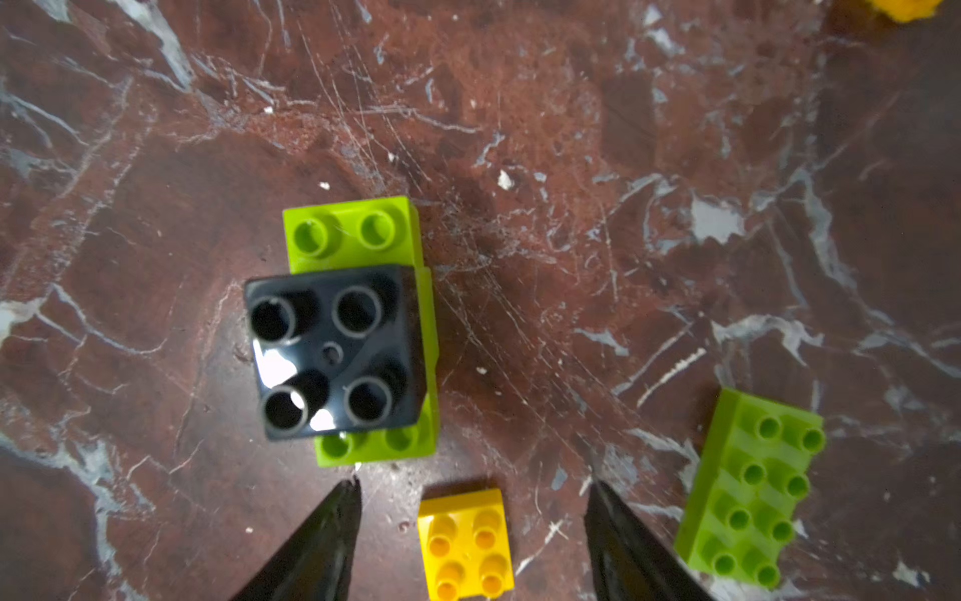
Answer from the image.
**Is the gap between the fingertips and the green brick @ (766, 439) smaller than 200 millimeters?**
Yes.

